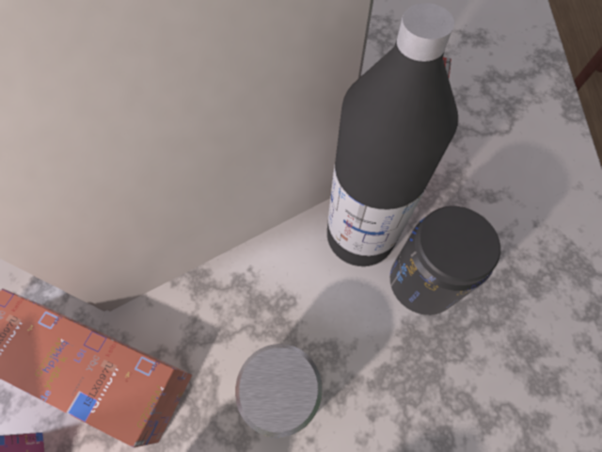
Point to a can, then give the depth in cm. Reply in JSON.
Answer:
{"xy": [278, 390], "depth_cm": 34.2}

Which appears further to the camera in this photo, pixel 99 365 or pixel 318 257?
pixel 318 257

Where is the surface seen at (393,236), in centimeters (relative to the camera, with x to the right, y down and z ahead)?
(9.8, 1.1, 43.1)

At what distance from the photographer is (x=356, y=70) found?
34.7 cm

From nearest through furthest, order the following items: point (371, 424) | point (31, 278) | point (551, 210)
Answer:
point (371, 424)
point (31, 278)
point (551, 210)

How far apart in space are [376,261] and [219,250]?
191mm

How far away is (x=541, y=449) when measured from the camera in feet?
1.372

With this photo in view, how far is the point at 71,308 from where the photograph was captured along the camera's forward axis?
19.03 inches

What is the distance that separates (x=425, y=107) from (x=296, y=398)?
0.247 m

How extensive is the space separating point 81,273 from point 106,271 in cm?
2.5

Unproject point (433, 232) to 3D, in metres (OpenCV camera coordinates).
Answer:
(0.123, 0.006, 0.381)

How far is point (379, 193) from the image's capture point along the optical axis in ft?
1.106

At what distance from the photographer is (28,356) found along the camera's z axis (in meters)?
0.394

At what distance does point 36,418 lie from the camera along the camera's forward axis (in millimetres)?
434

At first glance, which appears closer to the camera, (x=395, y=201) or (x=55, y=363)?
(x=395, y=201)

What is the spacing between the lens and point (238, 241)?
50.5cm

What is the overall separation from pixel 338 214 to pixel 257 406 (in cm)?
19.5

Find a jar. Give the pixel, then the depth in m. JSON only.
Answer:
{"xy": [444, 260], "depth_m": 0.369}

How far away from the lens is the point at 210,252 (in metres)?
0.491
